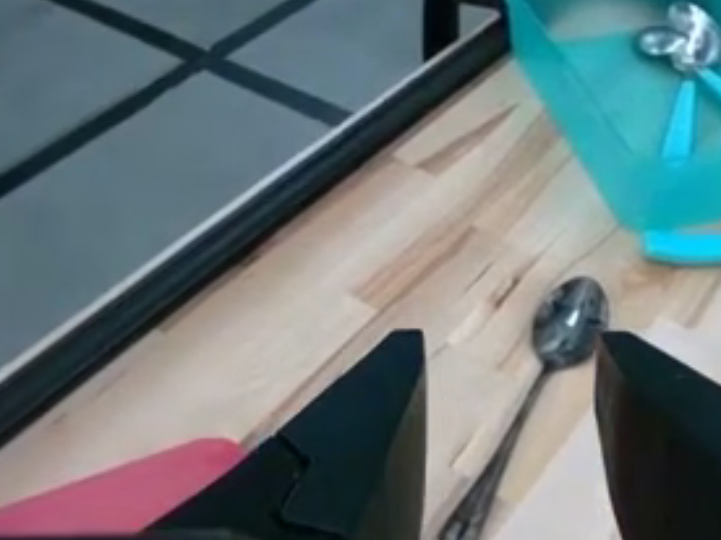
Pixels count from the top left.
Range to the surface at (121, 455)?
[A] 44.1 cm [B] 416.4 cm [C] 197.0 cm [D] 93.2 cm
[A]
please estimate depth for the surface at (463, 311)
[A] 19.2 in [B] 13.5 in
[A]
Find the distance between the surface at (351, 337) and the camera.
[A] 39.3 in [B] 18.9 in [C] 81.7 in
[B]
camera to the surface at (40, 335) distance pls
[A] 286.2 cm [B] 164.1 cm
[B]
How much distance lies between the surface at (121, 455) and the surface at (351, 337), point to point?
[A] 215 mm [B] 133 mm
[B]
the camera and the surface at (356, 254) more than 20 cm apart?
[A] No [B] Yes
[B]
